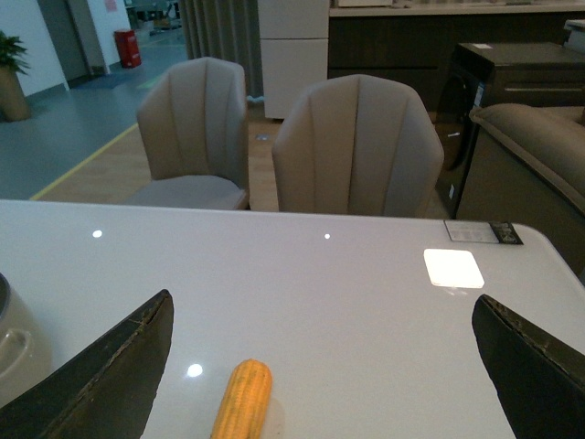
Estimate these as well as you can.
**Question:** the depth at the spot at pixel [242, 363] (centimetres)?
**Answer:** Roughly 41.9 cm.

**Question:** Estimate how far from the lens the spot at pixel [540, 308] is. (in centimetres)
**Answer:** Roughly 57.5 cm.

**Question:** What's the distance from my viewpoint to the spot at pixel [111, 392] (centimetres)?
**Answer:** Roughly 7.1 cm.

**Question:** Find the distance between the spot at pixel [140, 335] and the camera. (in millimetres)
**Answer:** Roughly 80 mm.

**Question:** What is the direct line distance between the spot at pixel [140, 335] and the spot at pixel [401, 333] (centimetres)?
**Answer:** Roughly 51.0 cm.

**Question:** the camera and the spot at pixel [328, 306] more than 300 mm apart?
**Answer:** Yes.

